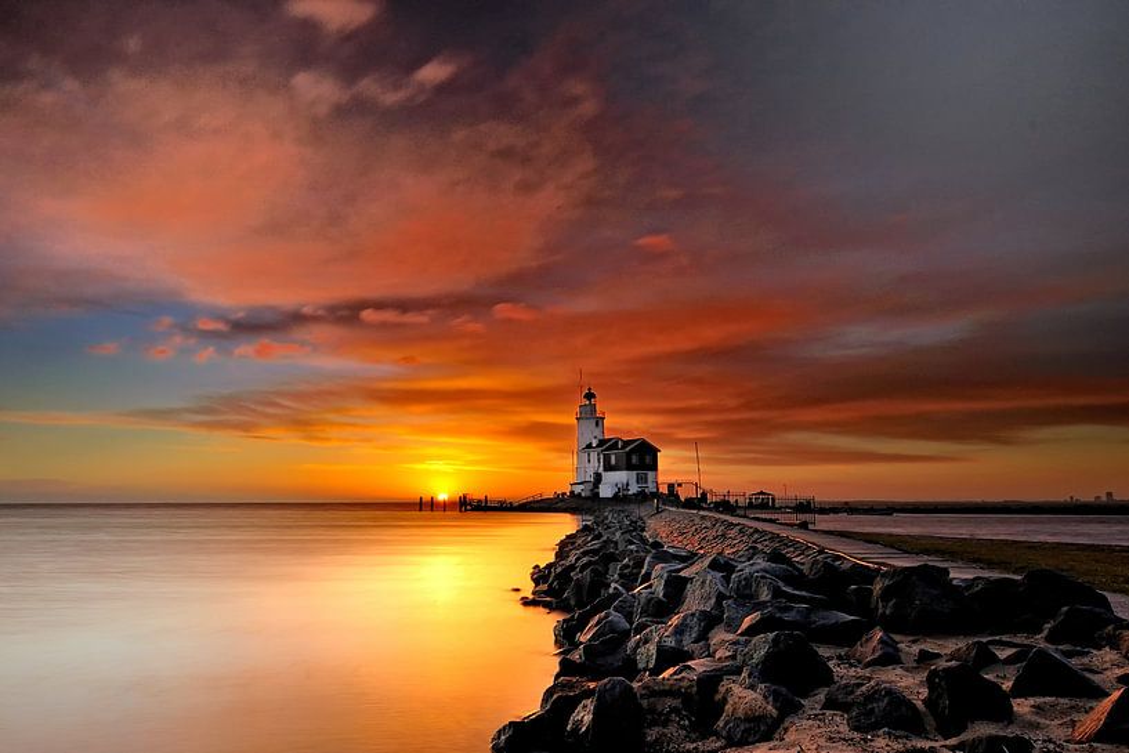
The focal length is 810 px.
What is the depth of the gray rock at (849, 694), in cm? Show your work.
Endpoints: (822, 708), (870, 681)
True size ≈ 43.2 cm
Size in the image = √((870 - 822)² + (708 - 681)²) = 55 px
Depth = focal length · true size / size in the image = 810 · 43.2 / 55 = 636.2 cm
